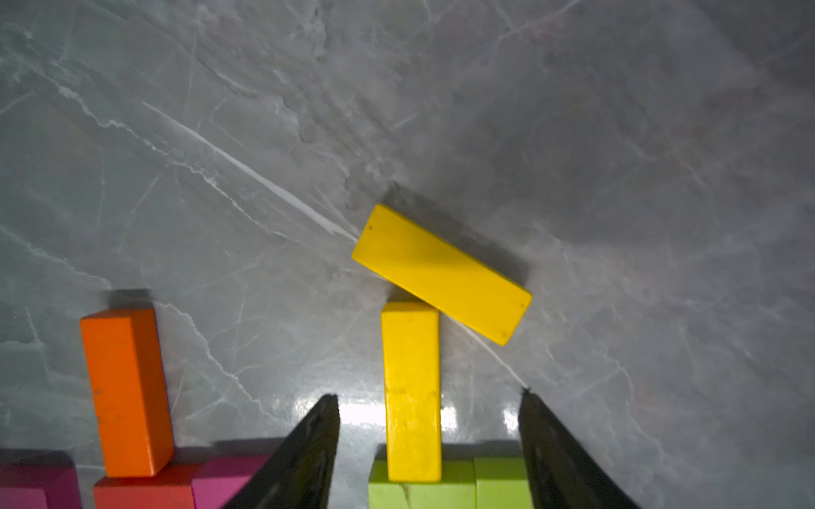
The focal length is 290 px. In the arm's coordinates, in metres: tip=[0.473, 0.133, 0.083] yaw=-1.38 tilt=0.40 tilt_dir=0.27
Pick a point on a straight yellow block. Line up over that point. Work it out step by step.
Straight yellow block: pixel (411, 352)
Going straight down, the gripper lands at: (422, 346)
Gap right in the image ≈ -0.006 m
Gap up in the image ≈ -0.004 m
Image right, in the arm's axes = (cos(yaw), sin(yaw)) = (cos(-1.38), sin(-1.38)) = (0.190, -0.982)
Image up, in the arm's axes = (-sin(yaw), cos(yaw)) = (0.982, 0.190)
Move = gap right × image right + gap up × image up = -0.006 × (0.190, -0.982) + (-0.004) × (0.982, 0.190) = (-0.005, 0.005) m
Target = tip + move = (0.473, 0.133) + (-0.005, 0.005) = (0.468, 0.138) m
Distance to move = √((-0.005)² + 0.005²) = 0.007 m
Lined up before moving (within 0.02 m)? 0.007 < 0.02, so yes
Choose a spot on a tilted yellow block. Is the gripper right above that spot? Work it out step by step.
Tilted yellow block: pixel (440, 272)
Going straight down, the gripper lands at: (422, 346)
Gap right in the image ≈ 0.009 m
Gap up in the image ≈ 0.036 m
Image right, in the arm's axes = (cos(yaw), sin(yaw)) = (cos(-1.38), sin(-1.38)) = (0.190, -0.982)
Image up, in the arm's axes = (-sin(yaw), cos(yaw)) = (0.982, 0.190)
Move = gap right × image right + gap up × image up = 0.009 × (0.190, -0.982) + 0.036 × (0.982, 0.190) = (0.037, -0.002) m
Target = tip + move = (0.473, 0.133) + (0.037, -0.002) = (0.510, 0.131) m
Distance to move = √(0.037² + (-0.002)²) = 0.037 m
Lined up (within 0.02 m)? 0.037 ≥ 0.02, so no
